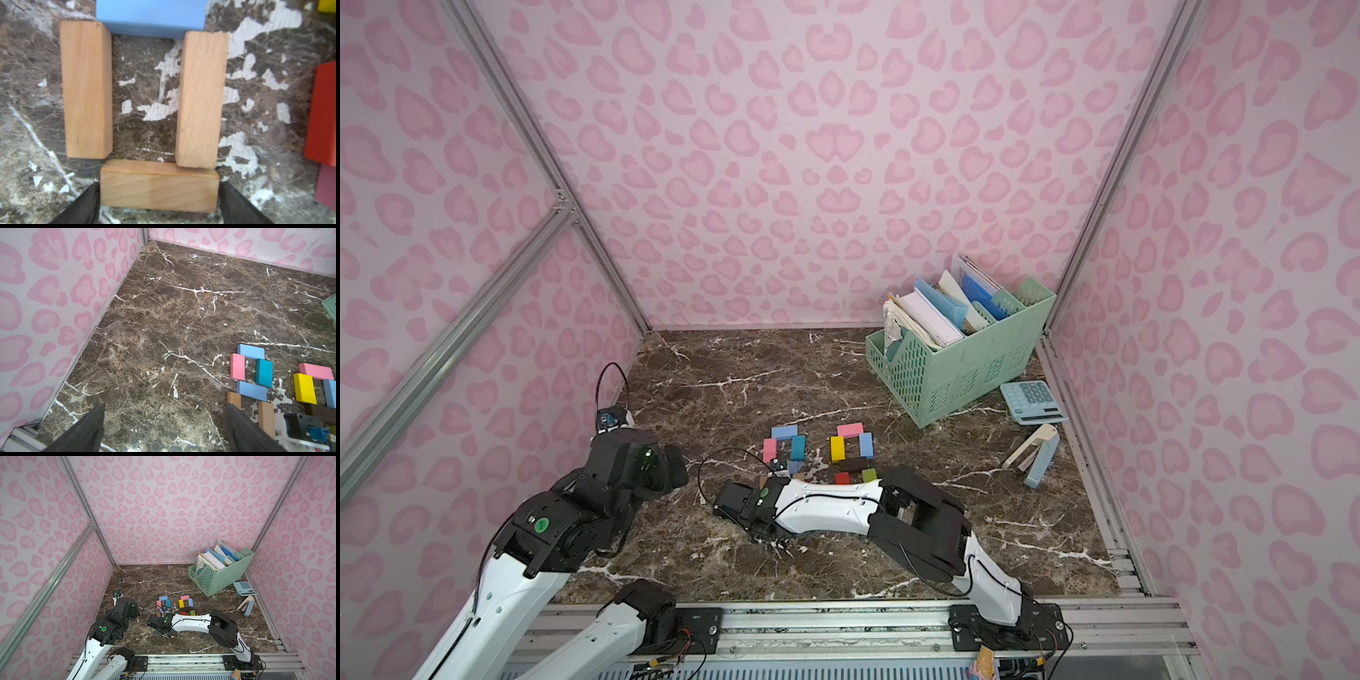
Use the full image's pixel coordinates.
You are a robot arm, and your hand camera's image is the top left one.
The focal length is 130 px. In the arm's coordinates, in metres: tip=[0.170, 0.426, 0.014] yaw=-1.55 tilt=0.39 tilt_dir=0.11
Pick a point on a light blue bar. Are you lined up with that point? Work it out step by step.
Light blue bar: pixel (150, 16)
Where the gripper would land: (160, 189)
Offset right in the picture ≈ -0.006 m
Offset up in the picture ≈ 0.104 m
Picture right, in the arm's axes = (cos(yaw), sin(yaw)) = (cos(-1.55), sin(-1.55)) = (0.021, -1.000)
Picture up, in the arm's axes = (-sin(yaw), cos(yaw)) = (1.000, 0.021)
Move = offset right × picture right + offset up × picture up = -0.006 × (0.021, -1.000) + 0.104 × (1.000, 0.021) = (0.104, 0.008) m
Target = tip + move = (0.170, 0.426) + (0.104, 0.008) = (0.274, 0.434) m
Length of the move = √(0.104² + 0.008²) = 0.104 m
Lined up (within 0.02 m)? 0.104 ≥ 0.02, so no
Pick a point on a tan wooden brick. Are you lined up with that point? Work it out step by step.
Tan wooden brick: pixel (159, 192)
Where the gripper would land: (160, 189)
Offset right in the picture ≈ -0.001 m
Offset up in the picture ≈ 0.005 m (as if seen from straight overhead; perspective puts the point's pixel below the landing spot)
Picture right, in the arm's axes = (cos(yaw), sin(yaw)) = (cos(-1.55), sin(-1.55)) = (0.021, -1.000)
Picture up, in the arm's axes = (-sin(yaw), cos(yaw)) = (1.000, 0.021)
Move = offset right × picture right + offset up × picture up = -0.001 × (0.021, -1.000) + 0.005 × (1.000, 0.021) = (0.005, 0.001) m
Target = tip + move = (0.170, 0.426) + (0.005, 0.001) = (0.175, 0.427) m
Length of the move = √(0.005² + 0.001²) = 0.005 m
Lined up (within 0.02 m)? 0.005 < 0.02, so yes
